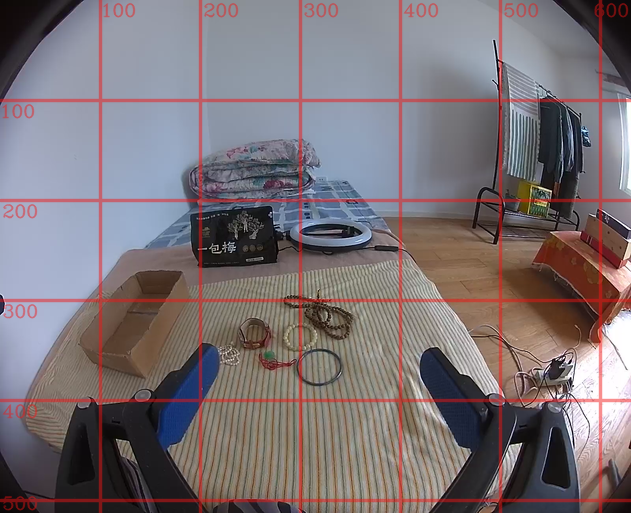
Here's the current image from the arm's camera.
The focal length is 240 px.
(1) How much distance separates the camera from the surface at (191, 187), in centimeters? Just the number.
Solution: 119.1
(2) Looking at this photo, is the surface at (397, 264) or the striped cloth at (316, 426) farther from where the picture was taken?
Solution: surface at (397, 264)
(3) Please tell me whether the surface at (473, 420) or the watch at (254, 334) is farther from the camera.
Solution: watch at (254, 334)
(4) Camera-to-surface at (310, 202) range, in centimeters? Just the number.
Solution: 118.3
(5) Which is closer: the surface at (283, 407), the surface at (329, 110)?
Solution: surface at (283, 407)
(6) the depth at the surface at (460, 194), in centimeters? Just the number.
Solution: 181.7
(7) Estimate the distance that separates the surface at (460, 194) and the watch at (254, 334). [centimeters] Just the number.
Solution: 213.9
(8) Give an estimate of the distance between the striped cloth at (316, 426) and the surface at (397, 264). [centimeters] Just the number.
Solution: 45.1
